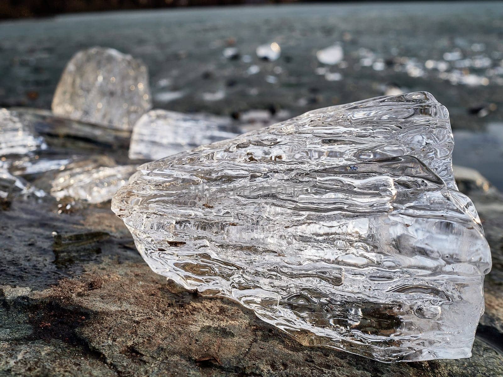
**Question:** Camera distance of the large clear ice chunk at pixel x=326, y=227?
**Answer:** 324 millimetres

